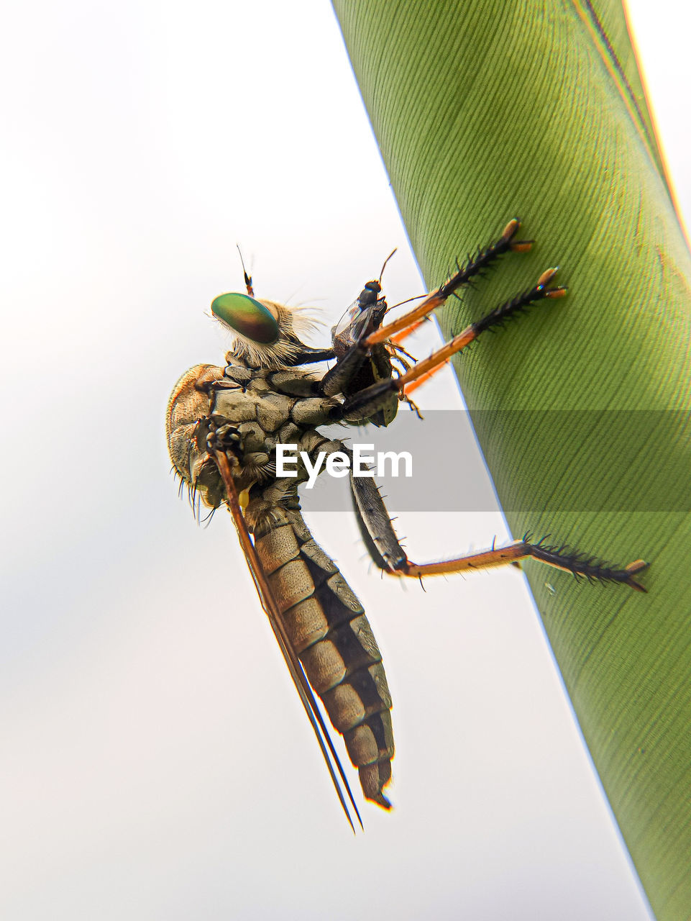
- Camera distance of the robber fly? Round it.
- ~3 centimetres.
